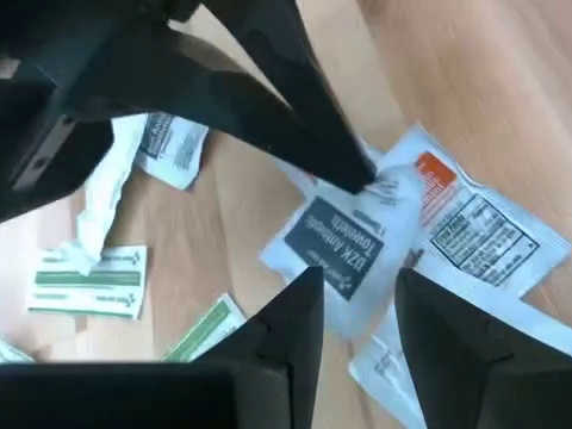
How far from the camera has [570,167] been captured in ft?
0.347

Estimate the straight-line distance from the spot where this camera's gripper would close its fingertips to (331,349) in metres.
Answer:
0.037

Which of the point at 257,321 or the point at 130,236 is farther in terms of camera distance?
the point at 130,236

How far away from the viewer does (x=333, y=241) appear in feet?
0.462

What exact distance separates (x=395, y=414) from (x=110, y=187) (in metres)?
0.178

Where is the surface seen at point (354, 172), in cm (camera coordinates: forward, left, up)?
(12.1, -2.2, 1.3)

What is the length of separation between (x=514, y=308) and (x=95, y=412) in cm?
10.7

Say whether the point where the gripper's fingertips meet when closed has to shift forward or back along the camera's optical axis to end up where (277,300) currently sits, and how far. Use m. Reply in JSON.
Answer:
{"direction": "back", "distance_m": 0.024}

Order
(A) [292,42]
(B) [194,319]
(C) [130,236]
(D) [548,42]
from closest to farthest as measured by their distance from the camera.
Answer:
(A) [292,42]
(D) [548,42]
(B) [194,319]
(C) [130,236]

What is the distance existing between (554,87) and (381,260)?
78 mm

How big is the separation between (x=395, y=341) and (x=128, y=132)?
176mm

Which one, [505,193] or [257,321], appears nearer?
[257,321]

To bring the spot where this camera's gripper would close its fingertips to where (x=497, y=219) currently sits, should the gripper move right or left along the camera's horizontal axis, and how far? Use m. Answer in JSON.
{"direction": "right", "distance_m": 0.043}

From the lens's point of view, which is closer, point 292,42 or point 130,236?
point 292,42

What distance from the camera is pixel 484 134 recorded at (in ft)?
0.400

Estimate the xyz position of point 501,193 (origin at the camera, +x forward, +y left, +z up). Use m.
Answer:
(0.114, -0.067, 0.007)

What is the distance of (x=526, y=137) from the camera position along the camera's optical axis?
4.52 inches

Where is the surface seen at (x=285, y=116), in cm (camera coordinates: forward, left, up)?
(10.6, 0.0, 2.7)

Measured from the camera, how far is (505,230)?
0.111 metres

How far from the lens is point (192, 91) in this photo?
100mm

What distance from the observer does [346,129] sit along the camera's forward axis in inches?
4.44

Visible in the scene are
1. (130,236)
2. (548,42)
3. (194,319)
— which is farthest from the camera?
(130,236)

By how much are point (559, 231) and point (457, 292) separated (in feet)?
0.112

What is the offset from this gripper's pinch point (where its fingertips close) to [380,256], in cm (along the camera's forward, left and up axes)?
(2.2, -1.0, 0.4)

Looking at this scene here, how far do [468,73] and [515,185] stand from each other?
0.045m

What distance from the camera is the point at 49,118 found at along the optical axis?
0.337 ft

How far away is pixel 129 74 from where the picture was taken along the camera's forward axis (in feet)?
0.319
